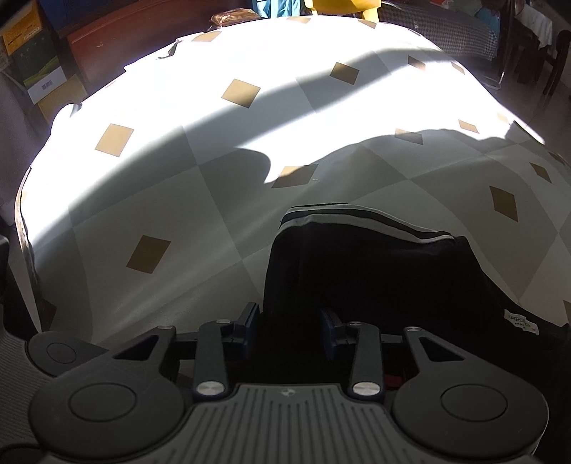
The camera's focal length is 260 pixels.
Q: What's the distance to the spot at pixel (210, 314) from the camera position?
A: Relative to the camera, the spot at pixel (210, 314) sits at a depth of 199 mm.
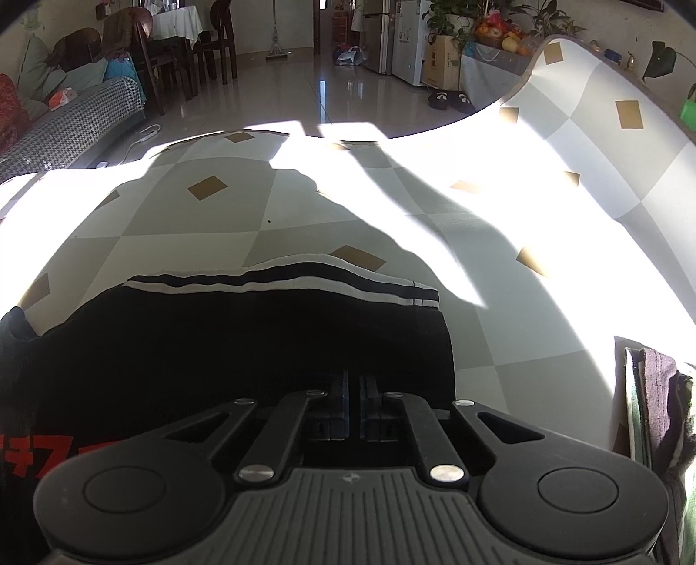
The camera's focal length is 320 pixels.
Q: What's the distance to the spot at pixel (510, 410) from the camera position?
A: Relative to the camera, the spot at pixel (510, 410) sits at a depth of 172 mm.
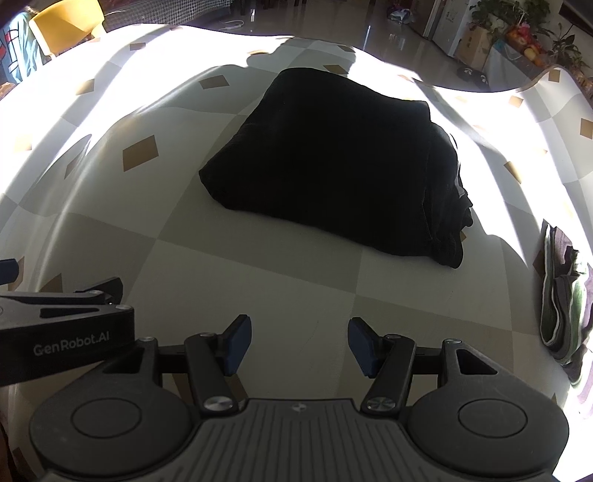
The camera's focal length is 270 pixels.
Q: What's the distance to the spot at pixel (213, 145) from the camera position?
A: Relative to the camera, the spot at pixel (213, 145) sits at a depth of 297 mm.
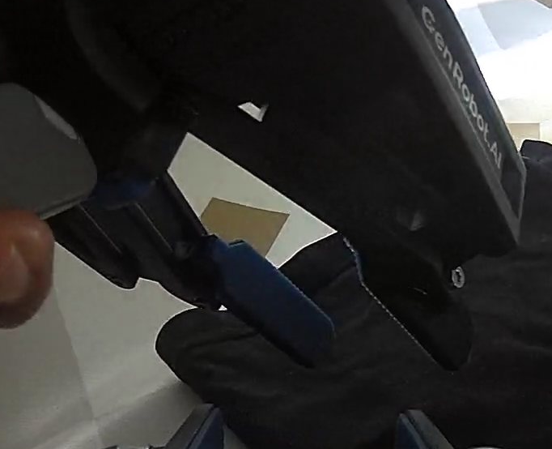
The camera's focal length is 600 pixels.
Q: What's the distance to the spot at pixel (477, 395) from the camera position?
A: Relative to the camera, the spot at pixel (477, 395) sits at a depth of 184 mm.
